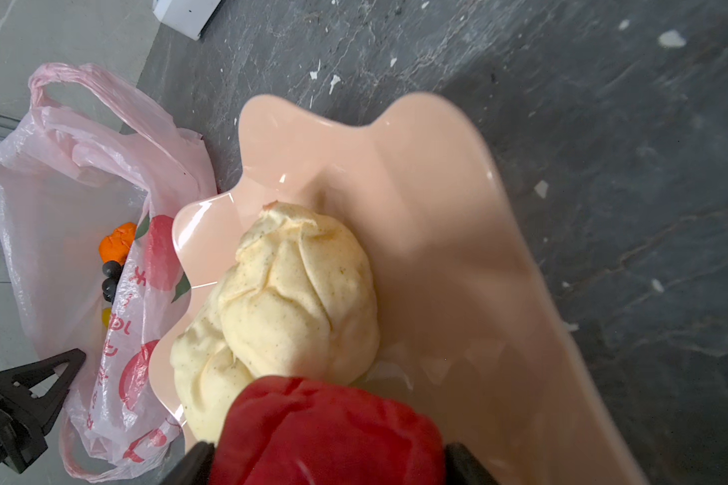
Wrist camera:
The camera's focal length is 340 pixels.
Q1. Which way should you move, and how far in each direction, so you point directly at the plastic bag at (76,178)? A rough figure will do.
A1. left by 26 cm, up by 1 cm

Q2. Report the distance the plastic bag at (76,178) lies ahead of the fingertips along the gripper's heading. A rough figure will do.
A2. 29 cm

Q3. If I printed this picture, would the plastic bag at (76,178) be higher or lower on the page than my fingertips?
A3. higher

